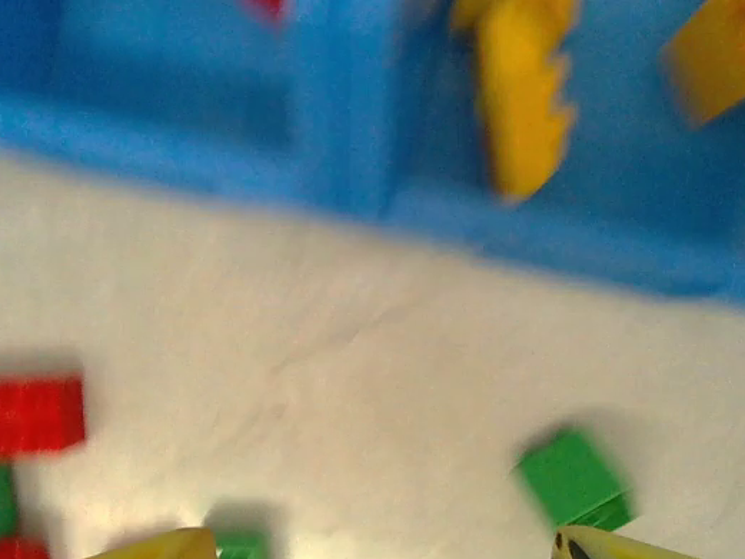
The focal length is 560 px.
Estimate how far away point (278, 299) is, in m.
0.231
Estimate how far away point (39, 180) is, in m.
0.236
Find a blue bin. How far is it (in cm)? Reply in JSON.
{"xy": [339, 110], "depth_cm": 13.4}
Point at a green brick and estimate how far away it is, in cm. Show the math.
Location: (564, 472)
Edges: (544, 510), (606, 465)
Apparent size = sqrt((606 - 544)**2 + (510 - 465)**2) = 77 px
True size ~ 2.8 cm
Distance from the camera = focal length * true size / apparent size = 560 * 2.8 / 77 = 20.4 cm
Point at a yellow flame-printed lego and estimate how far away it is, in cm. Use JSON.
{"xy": [735, 49], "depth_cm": 17.5}
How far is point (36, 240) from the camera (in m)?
0.238
